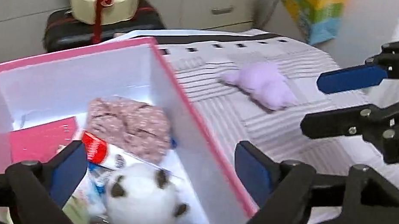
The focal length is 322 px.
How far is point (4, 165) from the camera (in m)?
0.30
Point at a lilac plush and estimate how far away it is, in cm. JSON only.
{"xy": [262, 86], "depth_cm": 45.6}
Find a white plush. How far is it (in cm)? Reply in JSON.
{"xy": [141, 201], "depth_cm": 27.2}
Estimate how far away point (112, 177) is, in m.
0.29
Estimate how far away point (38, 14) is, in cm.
100.4
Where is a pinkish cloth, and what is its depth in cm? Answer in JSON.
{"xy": [128, 122], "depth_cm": 36.1}
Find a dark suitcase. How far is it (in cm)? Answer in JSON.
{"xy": [67, 30], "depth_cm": 88.2}
